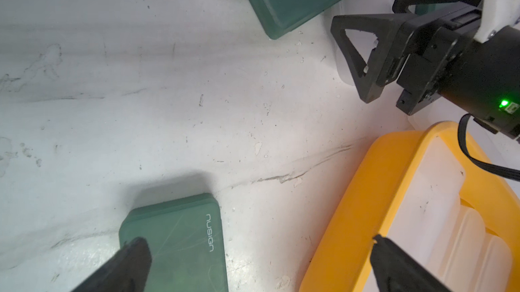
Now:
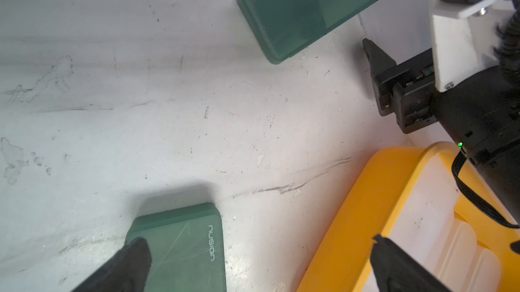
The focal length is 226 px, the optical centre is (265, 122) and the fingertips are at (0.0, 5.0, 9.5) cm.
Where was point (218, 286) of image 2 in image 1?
[218, 278]
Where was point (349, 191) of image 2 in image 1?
[351, 180]
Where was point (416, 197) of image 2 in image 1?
[420, 181]
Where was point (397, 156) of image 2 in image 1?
[398, 141]
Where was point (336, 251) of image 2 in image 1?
[339, 241]
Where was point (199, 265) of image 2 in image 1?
[198, 256]
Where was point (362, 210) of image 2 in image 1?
[364, 198]
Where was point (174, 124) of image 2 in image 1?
[168, 112]
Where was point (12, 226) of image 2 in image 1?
[1, 221]
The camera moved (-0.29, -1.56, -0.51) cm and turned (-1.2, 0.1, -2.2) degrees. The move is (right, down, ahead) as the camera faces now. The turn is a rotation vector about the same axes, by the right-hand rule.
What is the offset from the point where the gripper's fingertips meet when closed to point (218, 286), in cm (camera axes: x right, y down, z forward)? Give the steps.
Same point in image 1: (218, 278)
Lens distortion: small, but non-square pixels can throw off triangulation
Estimated depth ≈ 18.0 cm
Right of the camera ≈ -3.7 cm
Down from the camera ≈ 12.2 cm
Offset = (right, down, depth) − fingertips = (-3.7, 12.2, 18.0) − (0.0, 5.0, 9.5) = (-3.7, 7.2, 8.5) cm
Is that point where the fingertips would close? no
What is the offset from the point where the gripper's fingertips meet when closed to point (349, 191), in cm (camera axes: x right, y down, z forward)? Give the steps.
Same point in image 1: (351, 180)
Lens distortion: small, but non-square pixels can throw off triangulation
Estimated depth ≈ 26.2 cm
Right of the camera ≈ 9.8 cm
Down from the camera ≈ 7.4 cm
Offset = (right, down, depth) − fingertips = (9.8, 7.4, 26.2) − (0.0, 5.0, 9.5) = (9.8, 2.4, 16.7) cm
Is that point where the fingertips would close? no
